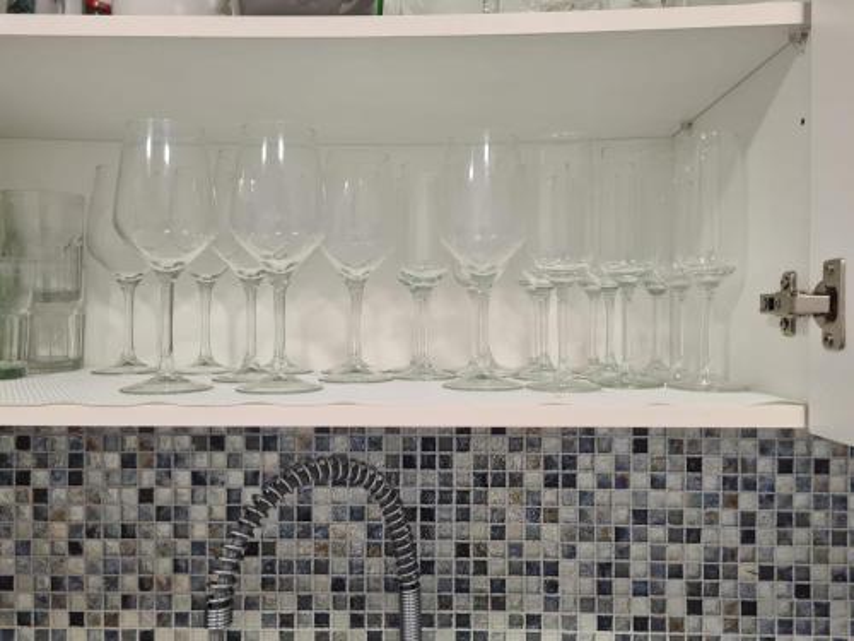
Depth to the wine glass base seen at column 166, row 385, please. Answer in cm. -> About 115.6 centimetres
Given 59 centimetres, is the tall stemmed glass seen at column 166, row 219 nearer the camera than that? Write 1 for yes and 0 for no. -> 0
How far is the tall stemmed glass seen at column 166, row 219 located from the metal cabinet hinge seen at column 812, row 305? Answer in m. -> About 0.529 metres
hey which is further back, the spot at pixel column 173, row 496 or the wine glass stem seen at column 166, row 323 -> The spot at pixel column 173, row 496
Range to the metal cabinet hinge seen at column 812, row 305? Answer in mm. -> About 1047 millimetres
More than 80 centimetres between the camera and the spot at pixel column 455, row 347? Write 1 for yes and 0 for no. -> 1
